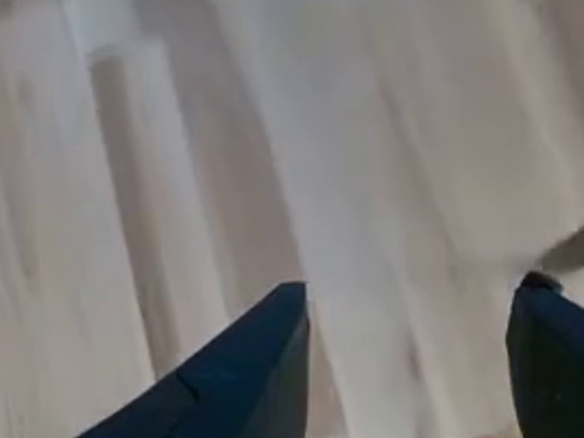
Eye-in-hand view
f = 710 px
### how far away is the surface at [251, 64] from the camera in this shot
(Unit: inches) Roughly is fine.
15 inches.

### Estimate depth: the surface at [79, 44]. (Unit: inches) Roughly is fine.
16 inches.

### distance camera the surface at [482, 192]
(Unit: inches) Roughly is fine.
14 inches.

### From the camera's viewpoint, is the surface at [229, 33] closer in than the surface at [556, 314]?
No.

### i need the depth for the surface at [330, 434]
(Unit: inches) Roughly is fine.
14 inches.

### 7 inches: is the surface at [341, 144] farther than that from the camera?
Yes.

